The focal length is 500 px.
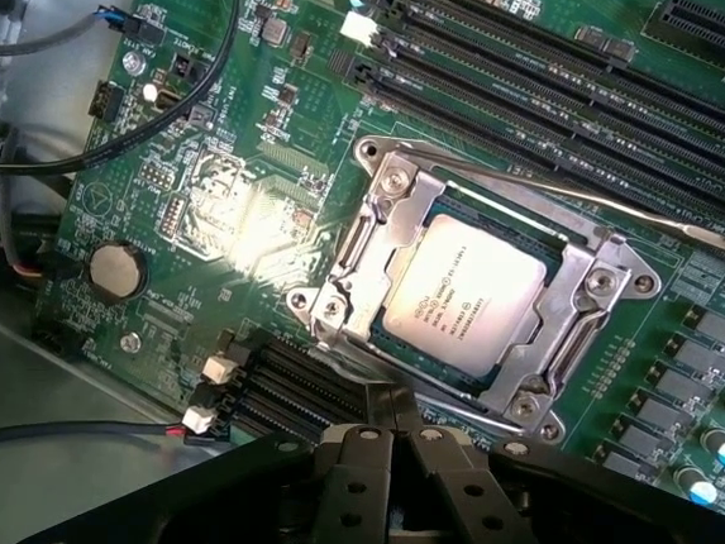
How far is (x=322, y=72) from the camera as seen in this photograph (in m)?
0.159

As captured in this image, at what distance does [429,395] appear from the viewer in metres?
0.170

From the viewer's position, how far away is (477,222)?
0.503ft

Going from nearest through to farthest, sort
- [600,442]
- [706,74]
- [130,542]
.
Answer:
[130,542] → [706,74] → [600,442]

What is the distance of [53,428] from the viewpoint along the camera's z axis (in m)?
0.153

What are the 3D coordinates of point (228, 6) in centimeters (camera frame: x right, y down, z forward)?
(-4.4, -8.7, 16.0)

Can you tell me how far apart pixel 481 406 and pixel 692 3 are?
128 millimetres

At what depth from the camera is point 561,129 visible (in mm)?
148

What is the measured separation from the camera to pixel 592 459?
16.3cm

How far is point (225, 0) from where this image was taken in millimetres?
160

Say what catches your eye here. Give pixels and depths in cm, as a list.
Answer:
- thin lever [606, 200]: 14.7 cm
- cpu [464, 294]: 15.5 cm

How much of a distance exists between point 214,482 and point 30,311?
15.3 cm

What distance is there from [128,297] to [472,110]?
0.136 m

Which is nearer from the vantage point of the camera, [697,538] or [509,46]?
[697,538]

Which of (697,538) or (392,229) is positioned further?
(392,229)

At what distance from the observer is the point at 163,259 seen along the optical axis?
18.0 cm

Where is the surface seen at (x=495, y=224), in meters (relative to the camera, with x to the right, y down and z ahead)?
(0.040, -0.014, 0.153)

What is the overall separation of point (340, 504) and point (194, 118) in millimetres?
126
